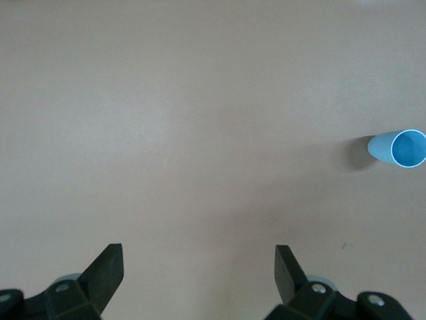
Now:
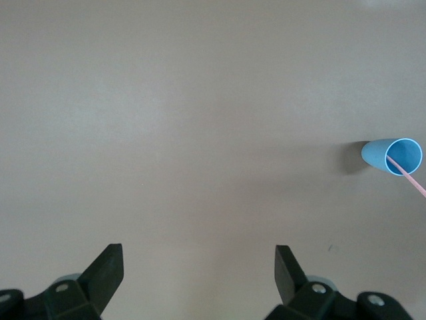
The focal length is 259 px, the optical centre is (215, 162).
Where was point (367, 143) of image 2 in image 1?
[373, 137]
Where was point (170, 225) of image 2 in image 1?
[181, 231]
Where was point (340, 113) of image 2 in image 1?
[342, 109]
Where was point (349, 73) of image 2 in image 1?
[348, 70]
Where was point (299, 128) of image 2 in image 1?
[303, 127]
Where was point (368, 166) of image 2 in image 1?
[375, 160]
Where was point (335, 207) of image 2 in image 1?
[345, 203]
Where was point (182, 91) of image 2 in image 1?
[185, 99]
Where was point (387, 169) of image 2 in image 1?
[394, 162]
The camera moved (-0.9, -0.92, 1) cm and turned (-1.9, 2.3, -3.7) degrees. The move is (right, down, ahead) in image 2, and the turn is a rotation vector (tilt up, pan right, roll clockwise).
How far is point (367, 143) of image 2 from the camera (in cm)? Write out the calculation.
In image 1: (373, 137)
Lens distortion: small
With the camera's turn undone = (373, 137) rotated by (1.9, -2.3, 3.7) degrees = (361, 139)
Shift in x = 361 − 367 = -6 px, too small to triangulate
Estimated depth ≈ 61.6 cm
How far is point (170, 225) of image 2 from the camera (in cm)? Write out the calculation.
In image 1: (181, 231)
Lens distortion: small
With the camera's turn undone = (181, 231) rotated by (1.9, -2.3, 3.7) degrees = (167, 220)
Shift in y = 220 − 225 = -5 px, too small to triangulate
Estimated depth ≈ 63.4 cm
